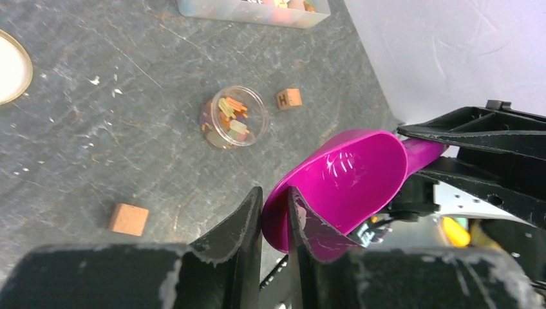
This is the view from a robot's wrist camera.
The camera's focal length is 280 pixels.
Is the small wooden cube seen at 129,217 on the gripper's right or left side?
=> left
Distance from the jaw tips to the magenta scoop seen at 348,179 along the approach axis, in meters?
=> 0.03 meters
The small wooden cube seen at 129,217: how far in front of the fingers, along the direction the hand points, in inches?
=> 2 inches
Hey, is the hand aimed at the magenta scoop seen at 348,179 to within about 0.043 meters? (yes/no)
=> no
